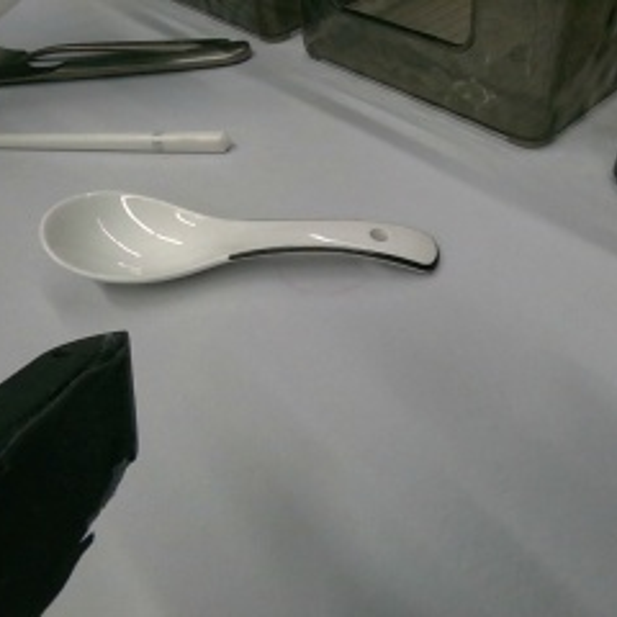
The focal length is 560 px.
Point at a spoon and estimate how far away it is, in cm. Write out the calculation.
Position in the image: (119, 237)
Opposite edges: (42, 236), (430, 236)
Size in pixels = 430 - 42 = 388 px
Physical size ~ 13.1 cm
Depth = focal length * physical size / size in pixels = 560 * 13.1 / 388 = 18.9 cm
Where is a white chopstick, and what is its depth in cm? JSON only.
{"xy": [199, 142], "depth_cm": 24.6}
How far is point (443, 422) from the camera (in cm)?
14.8
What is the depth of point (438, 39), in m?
0.22
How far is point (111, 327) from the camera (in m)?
0.19
